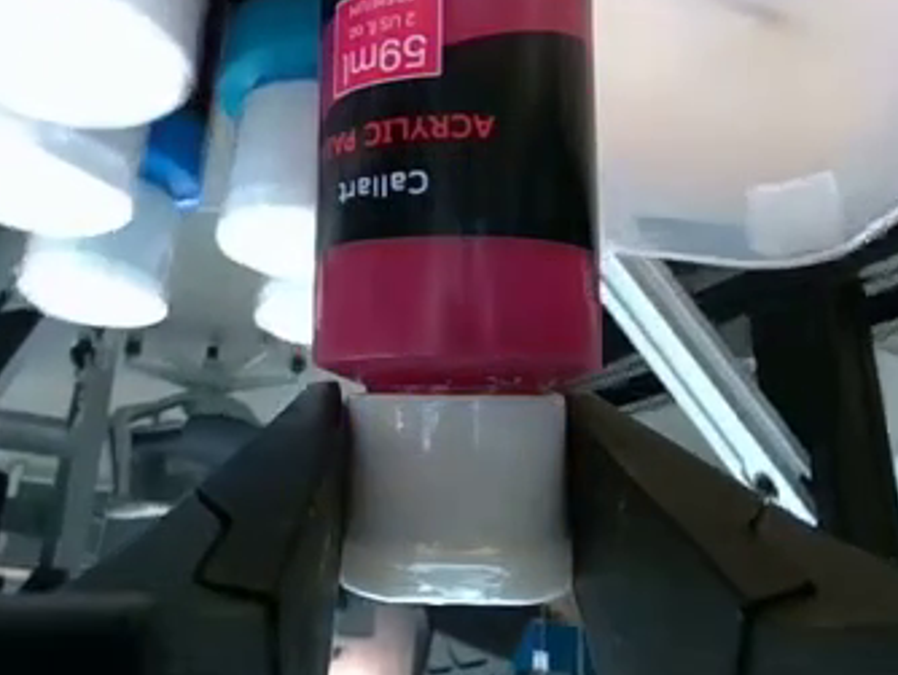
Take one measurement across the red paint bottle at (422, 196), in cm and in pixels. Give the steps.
Physical size ≈ 3.1 cm
Edges: (321, 196), (595, 196)
Size in pixels = 595 − 321 = 274 px
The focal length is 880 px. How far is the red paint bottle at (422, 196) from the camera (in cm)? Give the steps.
Depth = focal length × physical size / size in pixels = 880 × 3.1 / 274 = 10.0 cm
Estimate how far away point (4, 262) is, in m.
1.250
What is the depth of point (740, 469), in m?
0.328
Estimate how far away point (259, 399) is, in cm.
310.3
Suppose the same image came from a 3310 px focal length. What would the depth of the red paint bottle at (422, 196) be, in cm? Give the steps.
Depth = focal length × physical size / size in pixels = 3310 × 3.1 / 274 = 37.4 cm
